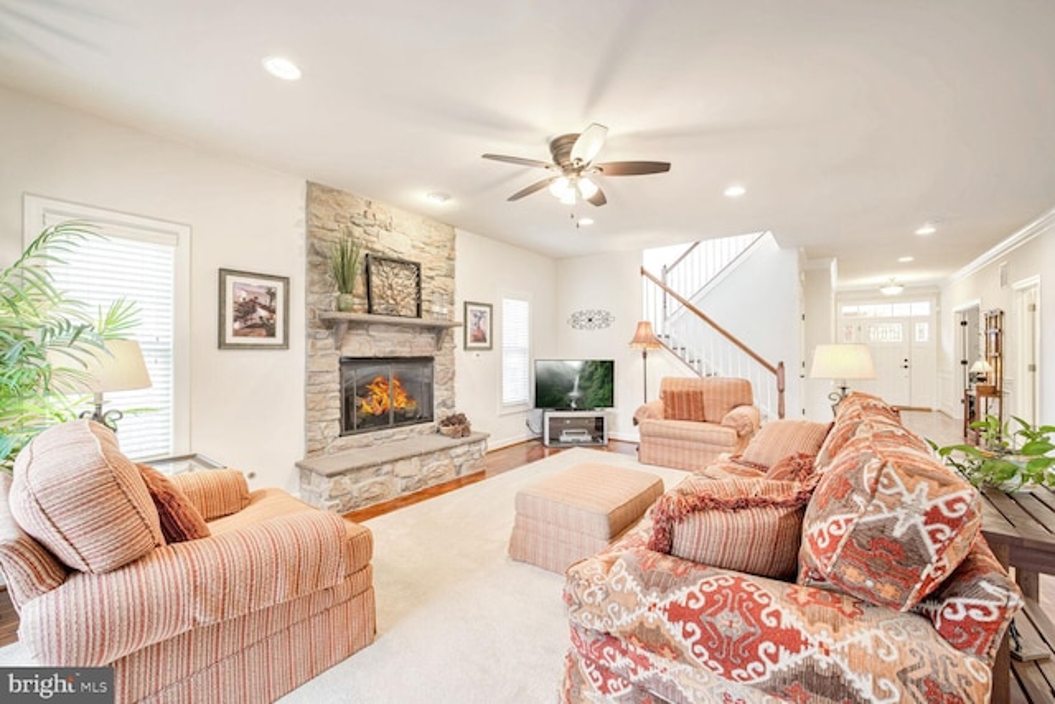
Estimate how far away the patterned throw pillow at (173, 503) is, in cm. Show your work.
Endpoints: (144, 464), (175, 543)
Physical size ≈ 30.5 cm
Size in the image = √((175 − 144)² + (543 − 464)²) = 85 px
Focal length ≈ 450 px
Depth = focal length × physical size / size in the image = 450 × 30.5 / 85 = 161.5 cm
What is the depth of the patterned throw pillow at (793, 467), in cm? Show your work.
Endpoints: (768, 470), (814, 471)
Physical size ≈ 21.5 cm
Size in the image = √((814 − 768)² + (471 − 470)²) = 46 px
Depth = focal length × physical size / size in the image = 450 × 21.5 / 46 = 210.3 cm
